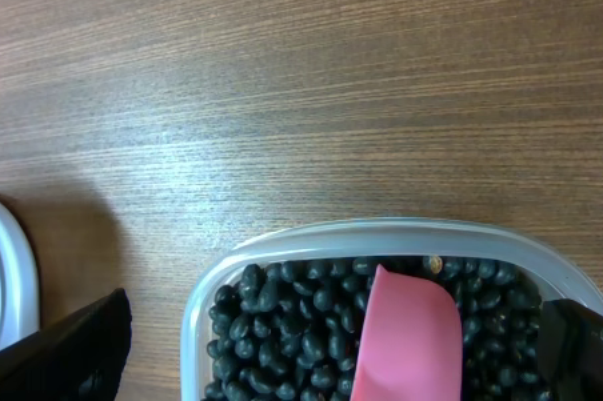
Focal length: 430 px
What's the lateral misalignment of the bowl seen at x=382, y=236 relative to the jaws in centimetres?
Right 1.5 centimeters.
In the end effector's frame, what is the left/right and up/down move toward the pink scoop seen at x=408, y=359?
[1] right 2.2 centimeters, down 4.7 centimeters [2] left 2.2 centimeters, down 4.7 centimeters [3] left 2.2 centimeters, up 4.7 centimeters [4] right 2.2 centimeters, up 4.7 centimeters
[1] right 2.2 centimeters, down 4.7 centimeters
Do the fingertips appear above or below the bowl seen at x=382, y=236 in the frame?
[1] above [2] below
[2] below
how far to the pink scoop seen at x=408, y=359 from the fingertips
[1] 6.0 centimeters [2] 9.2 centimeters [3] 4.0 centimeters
[1] 6.0 centimeters
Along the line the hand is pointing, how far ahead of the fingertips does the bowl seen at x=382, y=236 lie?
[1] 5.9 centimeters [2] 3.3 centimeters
[1] 5.9 centimeters
